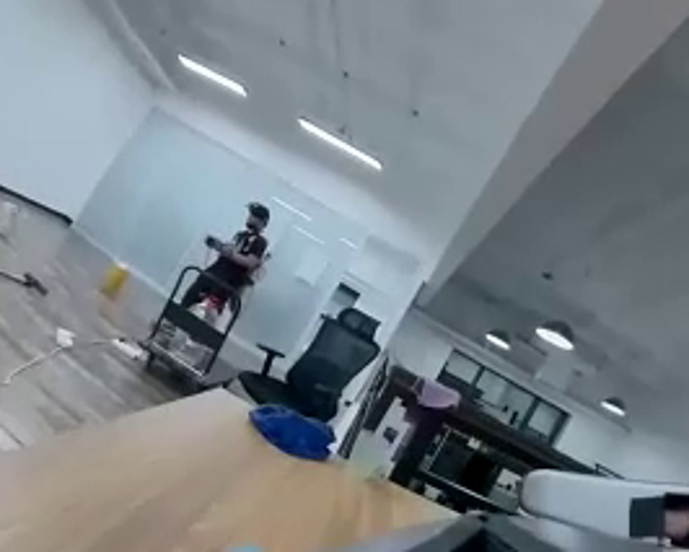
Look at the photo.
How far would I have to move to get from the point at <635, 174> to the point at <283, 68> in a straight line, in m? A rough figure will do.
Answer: 4.92
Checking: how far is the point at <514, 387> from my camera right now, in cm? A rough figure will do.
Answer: 634
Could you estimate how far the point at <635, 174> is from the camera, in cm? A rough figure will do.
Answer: 296
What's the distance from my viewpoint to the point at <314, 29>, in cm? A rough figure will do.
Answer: 450
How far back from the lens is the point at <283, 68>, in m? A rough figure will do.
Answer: 5.67
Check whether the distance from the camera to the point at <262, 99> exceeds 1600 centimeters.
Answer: no
